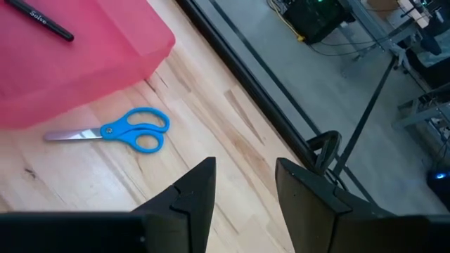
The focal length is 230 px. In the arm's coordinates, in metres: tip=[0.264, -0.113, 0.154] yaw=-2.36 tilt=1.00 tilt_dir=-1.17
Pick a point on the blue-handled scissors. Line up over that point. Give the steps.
Blue-handled scissors: at (124, 132)
Spot straight below the gripper: (154, 218)
Offset right in the image ~ -0.050 m
Offset up in the image ~ 0.085 m
Image right, in the arm's axes = (cos(yaw), sin(yaw)) = (cos(-2.36), sin(-2.36)) = (-0.710, -0.704)
Image up, in the arm's axes = (-sin(yaw), cos(yaw)) = (0.704, -0.710)
Move = offset right * image right + offset up * image up = -0.050 * (-0.710, -0.704) + 0.085 * (0.704, -0.710) = (0.095, -0.025) m
Target = tip + move = (0.264, -0.113) + (0.095, -0.025) = (0.359, -0.138) m
Length of the move = sqrt(0.095**2 + (-0.025)**2) = 0.098 m
Lined up to begin with (within 0.02 m)? 0.098 >= 0.02, so no
